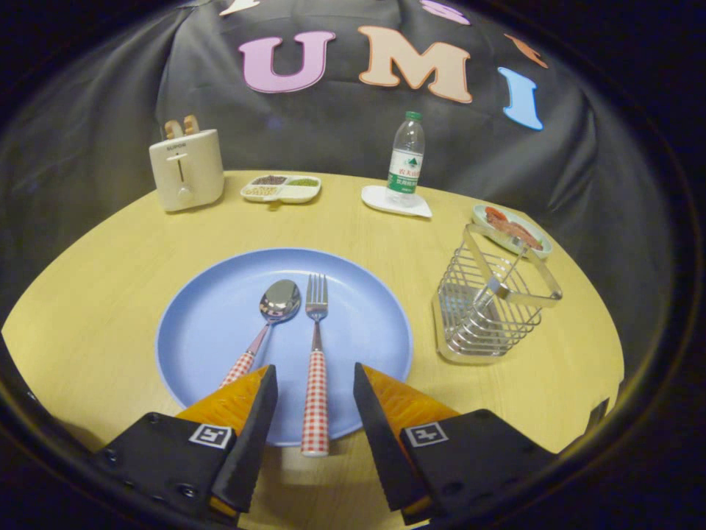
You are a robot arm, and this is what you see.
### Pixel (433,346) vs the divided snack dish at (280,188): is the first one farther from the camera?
no

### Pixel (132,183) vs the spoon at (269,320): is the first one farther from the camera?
yes

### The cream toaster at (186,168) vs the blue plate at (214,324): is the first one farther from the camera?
yes

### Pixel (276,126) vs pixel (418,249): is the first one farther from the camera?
yes

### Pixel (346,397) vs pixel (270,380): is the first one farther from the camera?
yes

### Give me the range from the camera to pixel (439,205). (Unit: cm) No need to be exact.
52

